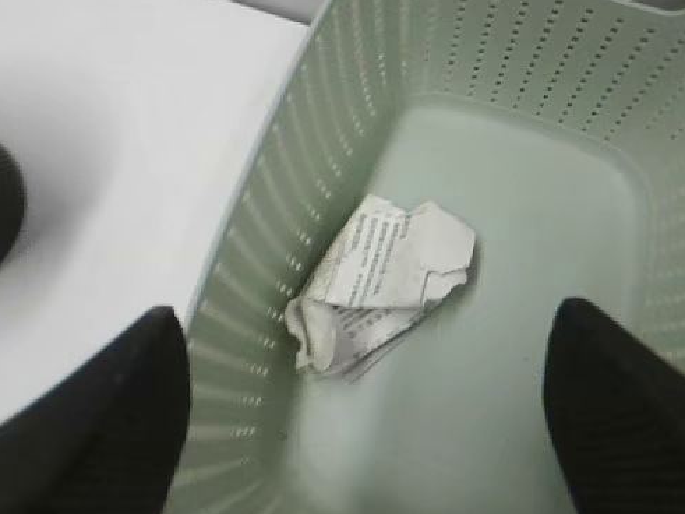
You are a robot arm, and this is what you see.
measured depth of the point at (304, 118) ... 21 centimeters
depth separation the point at (642, 359) to the point at (477, 245) ... 17 centimeters
the waste paper at (377, 280) depth value ... 25 centimeters
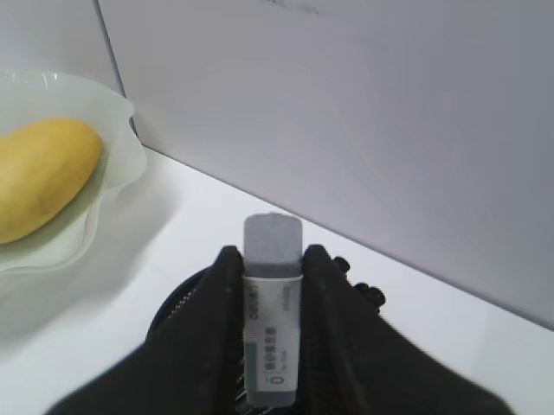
measured depth of the eraser at (272, 321) ... 11 centimeters
depth separation the point at (531, 25) to the point at (76, 74) ... 20 centimeters
the point at (334, 188) depth value ... 30 centimeters
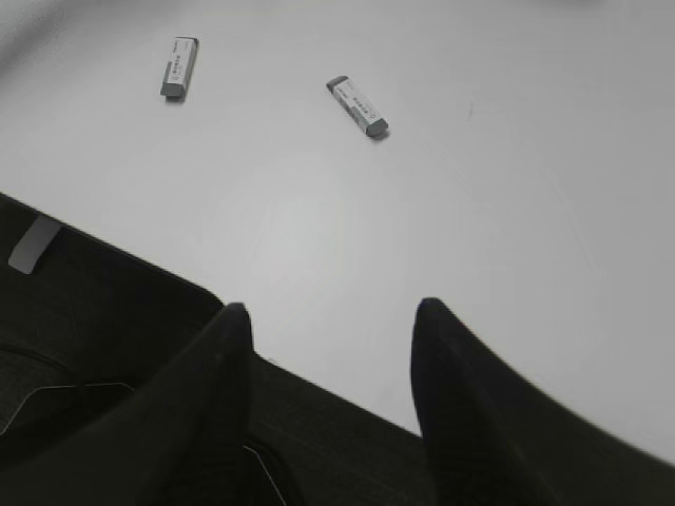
measured depth of the loose erasers at (180, 65) ... 40 centimeters
depth separation the point at (172, 426) to the point at (645, 374) ... 25 centimeters
the point at (353, 313) depth value ... 34 centimeters
